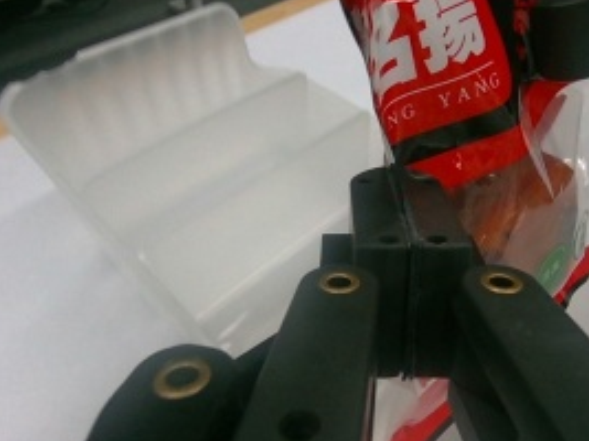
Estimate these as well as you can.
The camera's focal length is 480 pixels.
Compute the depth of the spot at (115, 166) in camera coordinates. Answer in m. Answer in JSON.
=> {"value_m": 0.215}
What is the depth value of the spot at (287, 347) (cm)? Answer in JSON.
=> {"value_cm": 6.3}
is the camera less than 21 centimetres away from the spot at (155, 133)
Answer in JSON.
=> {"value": false}
